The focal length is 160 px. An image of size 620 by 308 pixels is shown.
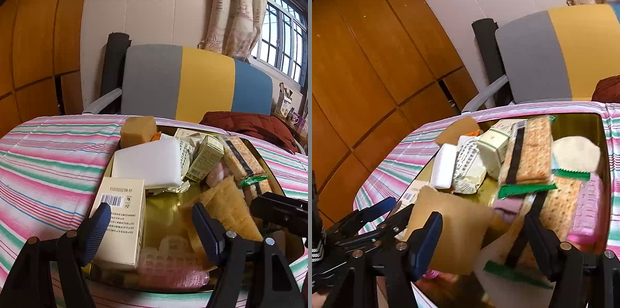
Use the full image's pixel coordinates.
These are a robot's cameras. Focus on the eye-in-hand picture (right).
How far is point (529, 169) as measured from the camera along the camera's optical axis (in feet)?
0.418

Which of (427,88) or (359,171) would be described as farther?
(427,88)

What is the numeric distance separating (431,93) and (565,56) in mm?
900

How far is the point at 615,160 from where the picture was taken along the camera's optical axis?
149 mm

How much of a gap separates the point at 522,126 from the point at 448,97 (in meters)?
1.134

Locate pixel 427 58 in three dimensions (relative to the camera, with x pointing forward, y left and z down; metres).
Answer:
(1.048, 0.308, -0.743)

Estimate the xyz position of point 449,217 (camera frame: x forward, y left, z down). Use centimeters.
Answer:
(12.5, 1.5, 5.3)

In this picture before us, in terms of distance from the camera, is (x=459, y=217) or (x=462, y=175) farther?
(x=462, y=175)

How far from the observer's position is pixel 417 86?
39.82 inches

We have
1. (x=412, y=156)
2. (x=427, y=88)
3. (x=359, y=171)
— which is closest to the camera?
(x=412, y=156)

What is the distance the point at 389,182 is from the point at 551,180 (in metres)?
0.482

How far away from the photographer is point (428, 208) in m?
0.128

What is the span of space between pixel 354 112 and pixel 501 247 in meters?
0.948

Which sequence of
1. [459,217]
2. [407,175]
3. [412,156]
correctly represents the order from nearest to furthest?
[459,217] → [407,175] → [412,156]

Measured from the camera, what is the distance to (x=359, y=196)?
21.99 inches

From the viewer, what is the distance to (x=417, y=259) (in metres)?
0.064

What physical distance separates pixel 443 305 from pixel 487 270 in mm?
90

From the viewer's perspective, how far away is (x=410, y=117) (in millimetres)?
988

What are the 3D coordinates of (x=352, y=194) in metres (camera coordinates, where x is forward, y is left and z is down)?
(0.702, 0.635, 0.197)

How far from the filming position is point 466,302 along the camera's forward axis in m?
0.115

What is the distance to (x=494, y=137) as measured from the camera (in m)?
0.182

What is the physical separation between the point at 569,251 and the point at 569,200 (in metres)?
0.060

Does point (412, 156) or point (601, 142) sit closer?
point (601, 142)
